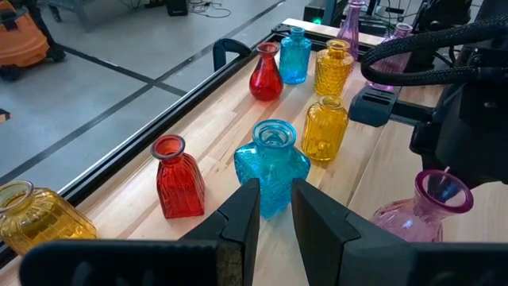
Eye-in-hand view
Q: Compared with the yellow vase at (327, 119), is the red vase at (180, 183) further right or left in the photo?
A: left
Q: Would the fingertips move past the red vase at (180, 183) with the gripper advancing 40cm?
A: yep
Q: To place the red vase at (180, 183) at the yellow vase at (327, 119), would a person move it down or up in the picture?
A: up
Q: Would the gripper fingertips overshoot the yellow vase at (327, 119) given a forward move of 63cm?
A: yep
